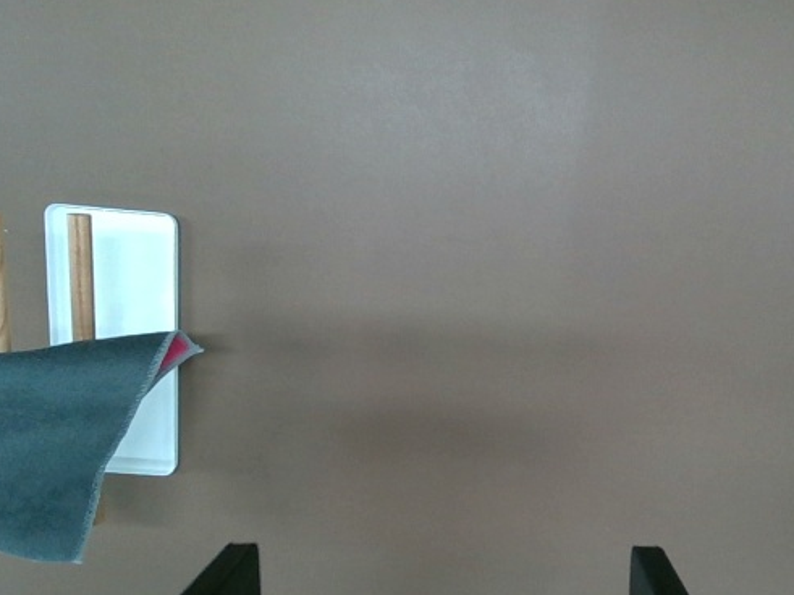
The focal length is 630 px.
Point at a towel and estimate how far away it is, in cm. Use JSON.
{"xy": [50, 411], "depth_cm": 43.1}
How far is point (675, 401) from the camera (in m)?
0.596
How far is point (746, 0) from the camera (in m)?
0.529
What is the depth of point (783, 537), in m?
0.633
